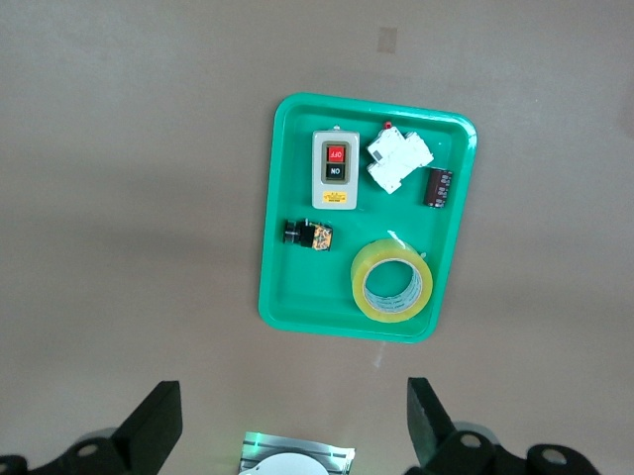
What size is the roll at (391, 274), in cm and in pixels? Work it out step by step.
Real span ≈ 11.7 cm
Edges: (391, 238), (391, 322)
Span in the image = 322 - 238 = 84 px
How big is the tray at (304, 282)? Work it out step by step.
Real span ≈ 33.0 cm
Edges: (348, 336), (379, 103)
Span in the image = sqrt((379 - 348)^2 + (336 - 103)^2) = 235 px
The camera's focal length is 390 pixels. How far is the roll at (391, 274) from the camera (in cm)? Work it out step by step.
Distance = focal length * real span / span in the image = 390 * 11.7 / 84 = 54.3 cm
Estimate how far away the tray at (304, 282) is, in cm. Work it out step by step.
Distance = focal length * real span / span in the image = 390 * 33.0 / 235 = 54.8 cm
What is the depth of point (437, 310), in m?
0.56
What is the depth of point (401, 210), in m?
0.55
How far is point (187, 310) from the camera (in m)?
0.59
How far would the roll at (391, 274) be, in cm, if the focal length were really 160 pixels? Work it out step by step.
Distance = focal length * real span / span in the image = 160 * 11.7 / 84 = 22.3 cm
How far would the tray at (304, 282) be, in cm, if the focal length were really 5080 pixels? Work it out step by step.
Distance = focal length * real span / span in the image = 5080 * 33.0 / 235 = 713.4 cm
